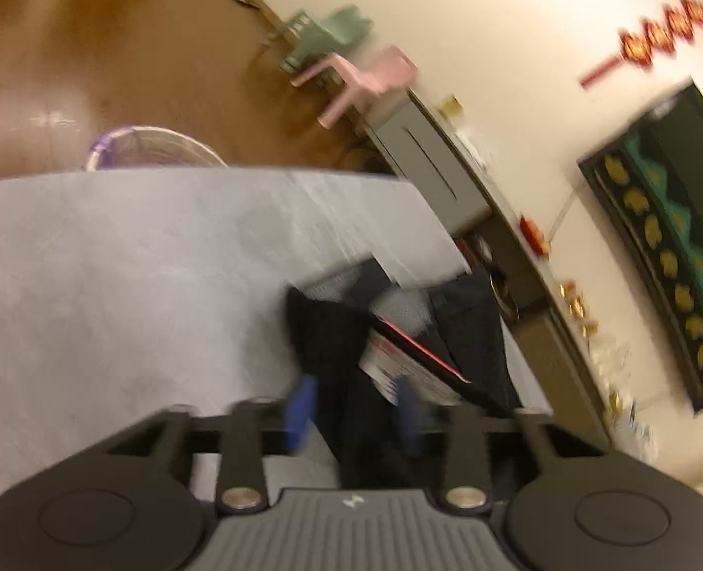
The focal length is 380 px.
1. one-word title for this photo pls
Tabletop
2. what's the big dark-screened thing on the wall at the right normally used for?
watching shows and videos
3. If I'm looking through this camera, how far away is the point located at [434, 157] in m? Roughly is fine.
approximately 1.58 meters
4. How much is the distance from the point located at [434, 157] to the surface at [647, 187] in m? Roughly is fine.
approximately 1.03 meters
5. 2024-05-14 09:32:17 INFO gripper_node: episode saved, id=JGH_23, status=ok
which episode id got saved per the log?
The saved episode id is JGH_23.
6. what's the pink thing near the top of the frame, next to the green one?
It's a small pink plastic chair.
